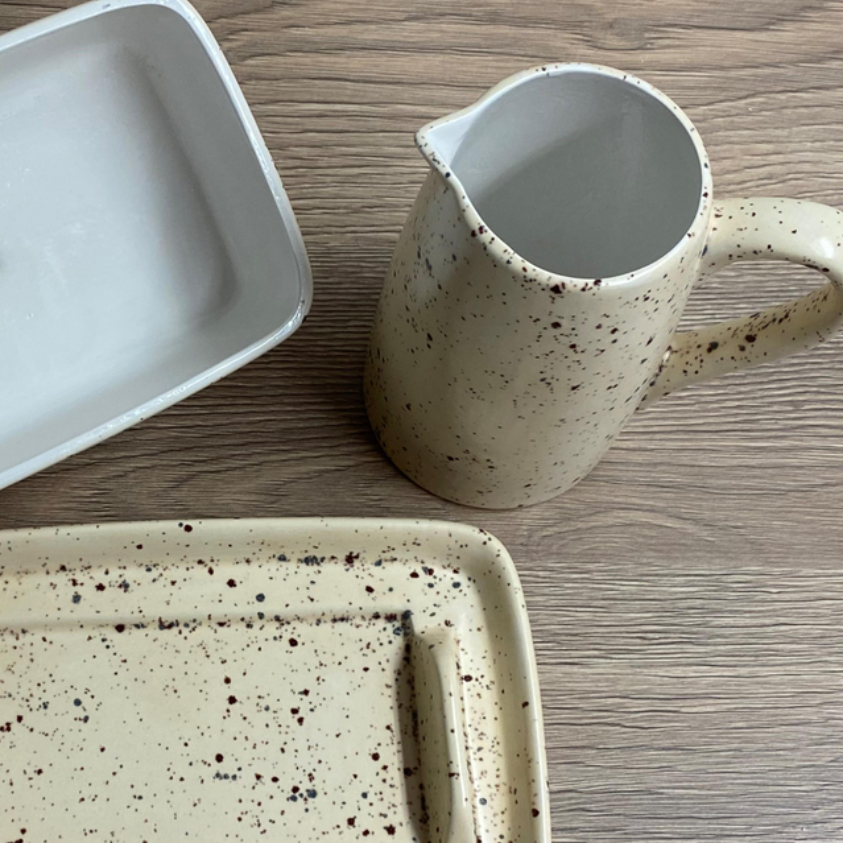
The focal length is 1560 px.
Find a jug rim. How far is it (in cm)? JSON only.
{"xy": [499, 242], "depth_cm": 32.9}
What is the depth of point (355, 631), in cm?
41.3
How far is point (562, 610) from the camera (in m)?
0.426
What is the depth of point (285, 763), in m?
0.406
